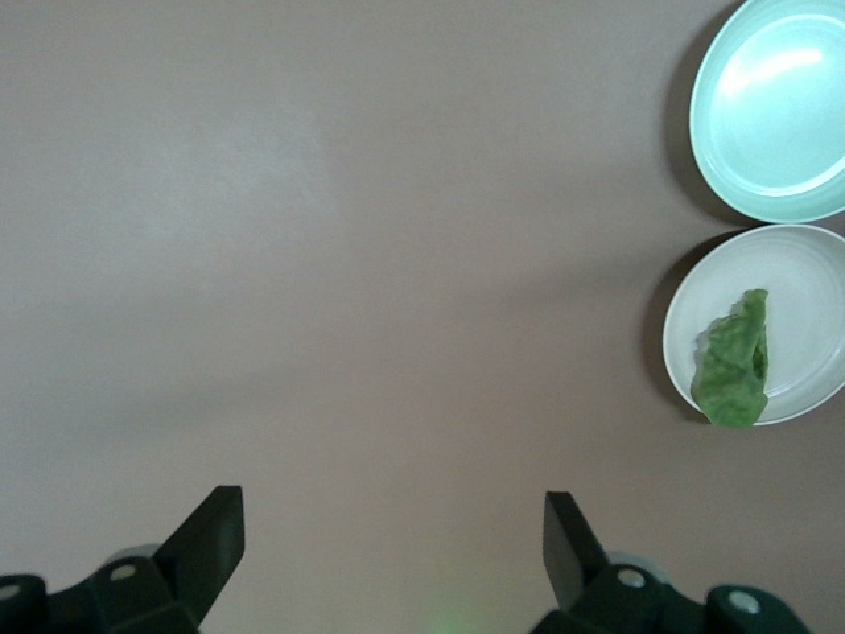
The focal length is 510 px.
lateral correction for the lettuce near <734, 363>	right
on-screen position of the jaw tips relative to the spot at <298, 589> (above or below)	above
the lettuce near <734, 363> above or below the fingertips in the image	above
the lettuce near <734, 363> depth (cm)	47.3
